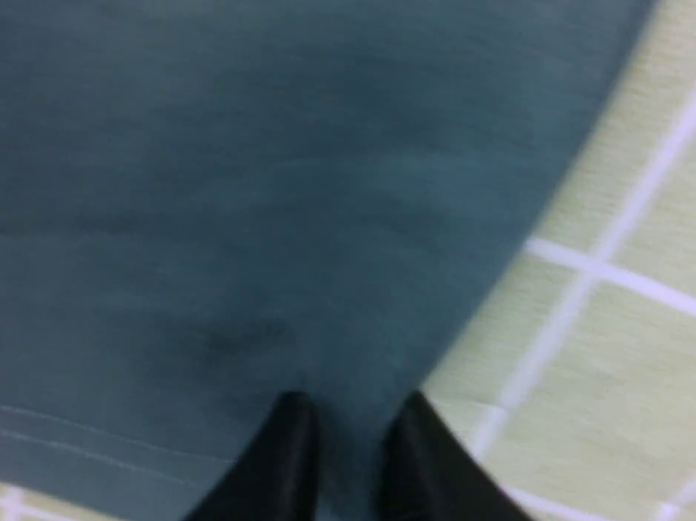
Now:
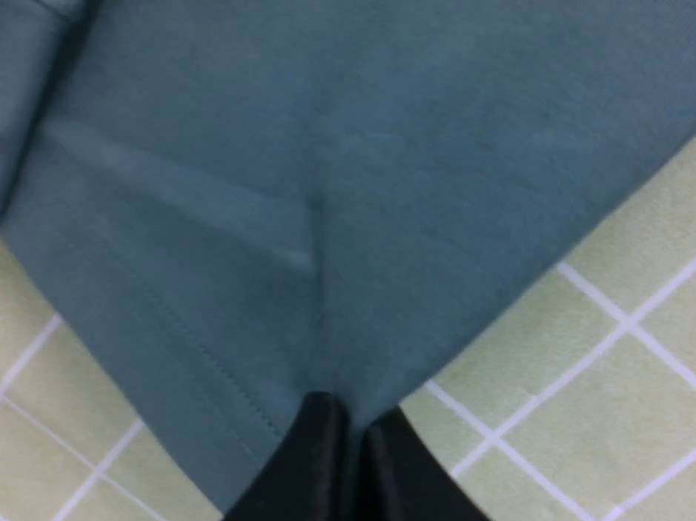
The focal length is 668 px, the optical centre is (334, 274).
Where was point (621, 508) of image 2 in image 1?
[673, 505]
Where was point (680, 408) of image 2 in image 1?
out of view
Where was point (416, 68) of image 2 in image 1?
out of view
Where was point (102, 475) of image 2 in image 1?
out of view
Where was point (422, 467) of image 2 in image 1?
on the gripper
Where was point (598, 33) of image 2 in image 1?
out of view
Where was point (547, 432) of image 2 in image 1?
[529, 447]
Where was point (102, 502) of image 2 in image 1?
out of view
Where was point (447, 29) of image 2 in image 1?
out of view
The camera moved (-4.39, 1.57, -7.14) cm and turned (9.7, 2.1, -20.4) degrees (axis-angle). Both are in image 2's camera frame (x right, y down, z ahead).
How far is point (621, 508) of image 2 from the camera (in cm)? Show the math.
Same point in image 1: (673, 505)
Lens distortion: small
Corrected for the turn = (673, 505) rotated by (-9.7, -2.1, 20.4) degrees = (543, 745)
Shift in y = 745 - 508 = 237 px
Pixels from centre = 745 - 274 = 471 px
Depth = (focal length × move down - pixels from centre × move ahead) / shift = (668 × 1.57 - 471 × (-7.14)) / 237 = (1048.76 - (-3362.94)) / 237 = 4411.7 / 237 = 18.6 cm
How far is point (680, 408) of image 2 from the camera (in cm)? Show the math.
Same point in image 1: out of view, so can't triangulate
Depth by eye ≈ 17.3 cm
